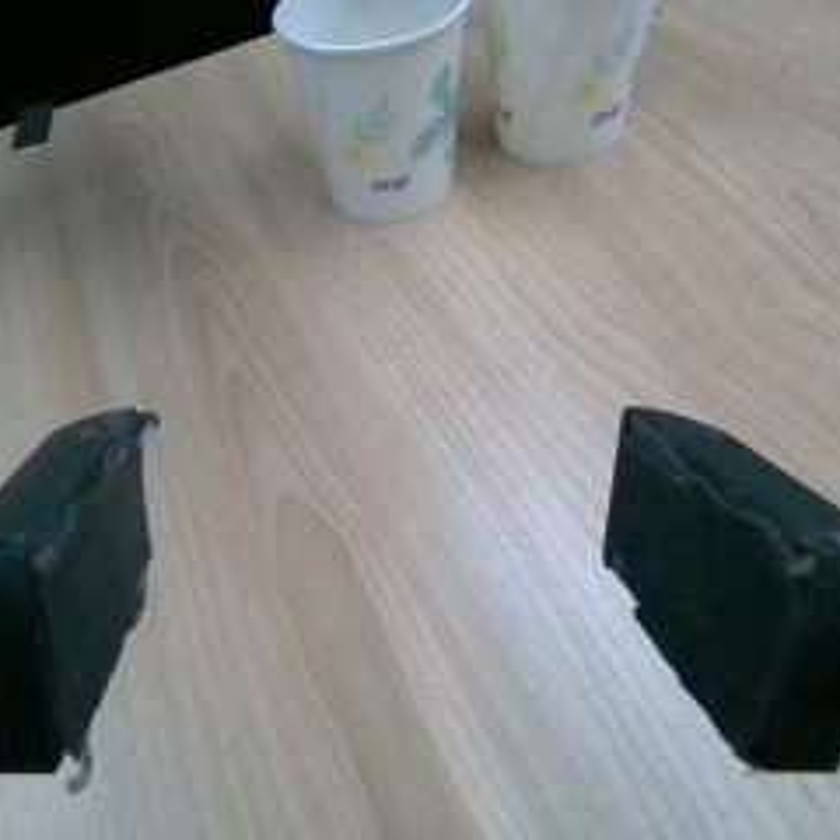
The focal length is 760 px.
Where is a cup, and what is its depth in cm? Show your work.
Location: (561, 43)
Edges: (491, 82), (631, 82)
Size in pixels = 631 - 491 = 140 px
Physical size ≈ 5.4 cm
Depth = focal length × physical size / size in pixels = 760 × 5.4 / 140 = 29.3 cm
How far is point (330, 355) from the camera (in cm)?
27.6
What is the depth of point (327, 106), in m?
0.283
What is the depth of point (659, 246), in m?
0.283
